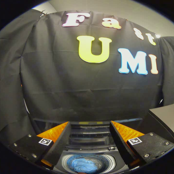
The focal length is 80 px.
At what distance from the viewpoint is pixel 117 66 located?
0.673 m

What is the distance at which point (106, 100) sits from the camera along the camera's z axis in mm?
727

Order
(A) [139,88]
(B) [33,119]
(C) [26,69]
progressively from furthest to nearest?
(A) [139,88] > (B) [33,119] > (C) [26,69]

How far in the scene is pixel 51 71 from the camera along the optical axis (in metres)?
0.572

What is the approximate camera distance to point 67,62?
23.66 inches

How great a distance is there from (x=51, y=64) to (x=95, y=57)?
1.217ft

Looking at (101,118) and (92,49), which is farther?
(101,118)

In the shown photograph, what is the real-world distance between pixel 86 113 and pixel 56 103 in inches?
11.90

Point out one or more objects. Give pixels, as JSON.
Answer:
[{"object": "blue clothes", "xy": [84, 165]}, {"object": "washing machine", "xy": [89, 154]}]

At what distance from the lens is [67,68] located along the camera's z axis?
0.610m

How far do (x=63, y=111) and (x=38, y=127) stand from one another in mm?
339

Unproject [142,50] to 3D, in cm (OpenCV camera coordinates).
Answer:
(62.5, -48.9, 64.3)

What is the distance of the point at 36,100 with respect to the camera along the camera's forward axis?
548 millimetres

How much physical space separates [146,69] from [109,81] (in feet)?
1.599

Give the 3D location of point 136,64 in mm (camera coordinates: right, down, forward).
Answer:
(511, -275, 676)

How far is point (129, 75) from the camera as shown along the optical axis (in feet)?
2.282

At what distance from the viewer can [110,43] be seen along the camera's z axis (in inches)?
24.33

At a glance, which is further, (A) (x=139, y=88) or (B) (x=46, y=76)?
(A) (x=139, y=88)
